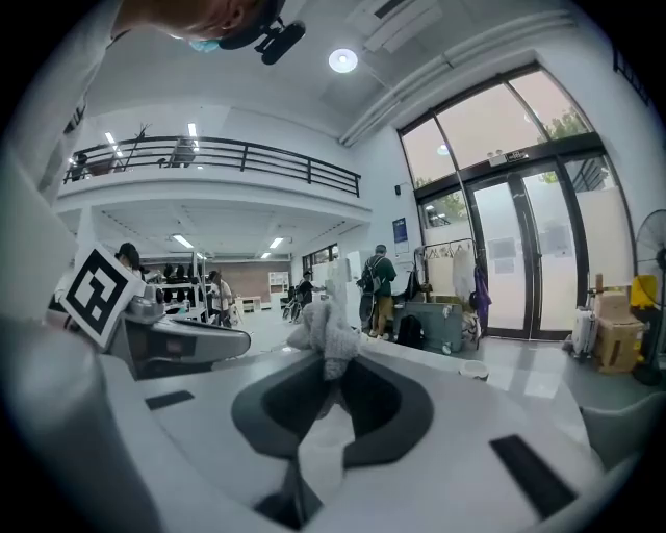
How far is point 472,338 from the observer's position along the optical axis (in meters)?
1.648

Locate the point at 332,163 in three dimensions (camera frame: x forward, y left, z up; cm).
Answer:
(330.3, 7.9, 256.1)

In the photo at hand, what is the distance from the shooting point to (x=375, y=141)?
124.36 inches

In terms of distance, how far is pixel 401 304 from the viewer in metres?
2.394

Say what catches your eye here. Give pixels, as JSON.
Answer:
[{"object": "cloth", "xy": [328, 329]}]

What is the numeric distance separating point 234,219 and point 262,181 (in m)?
1.528

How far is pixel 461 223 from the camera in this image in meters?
2.139

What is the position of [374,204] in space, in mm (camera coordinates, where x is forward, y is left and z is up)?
(3356, -870, 1527)

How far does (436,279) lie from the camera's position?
8.164ft

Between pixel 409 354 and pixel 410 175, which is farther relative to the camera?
pixel 410 175

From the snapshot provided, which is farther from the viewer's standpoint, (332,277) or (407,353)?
(332,277)

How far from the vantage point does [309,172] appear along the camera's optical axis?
290.7cm

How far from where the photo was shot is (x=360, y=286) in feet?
8.272

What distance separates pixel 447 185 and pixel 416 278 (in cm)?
174.1

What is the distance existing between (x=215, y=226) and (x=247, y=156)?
1.989 m

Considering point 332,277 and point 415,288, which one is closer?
point 415,288

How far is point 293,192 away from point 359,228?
73.01 inches

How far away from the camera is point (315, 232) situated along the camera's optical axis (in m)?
4.844
